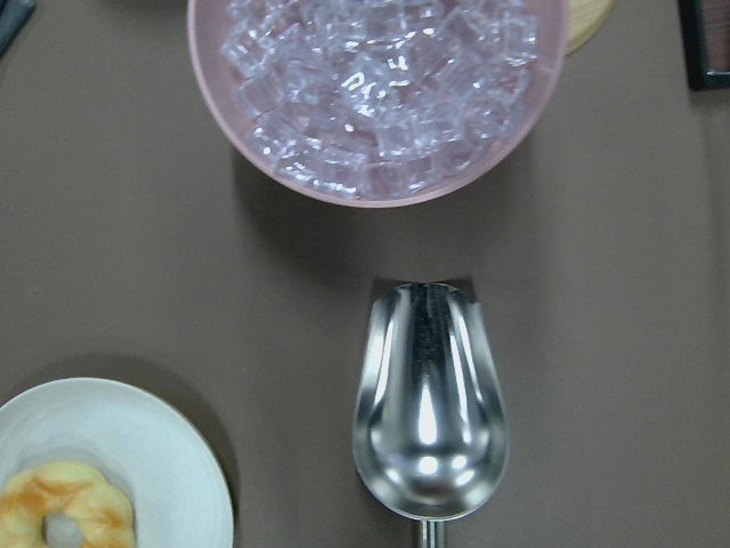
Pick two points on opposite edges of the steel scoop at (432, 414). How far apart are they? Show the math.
Physical span: about 9.7 cm
Endpoints: (355, 414), (505, 414)
Span in the image = 505 - 355 = 150 px
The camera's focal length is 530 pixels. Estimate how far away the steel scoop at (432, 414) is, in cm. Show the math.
Depth = focal length * physical span / span in the image = 530 * 9.7 / 150 = 34.3 cm
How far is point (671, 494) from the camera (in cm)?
35.9
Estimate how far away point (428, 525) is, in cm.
32.9
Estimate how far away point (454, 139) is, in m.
0.30
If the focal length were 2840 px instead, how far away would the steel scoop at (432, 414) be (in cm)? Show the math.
Depth = focal length * physical span / span in the image = 2840 * 9.7 / 150 = 183.7 cm
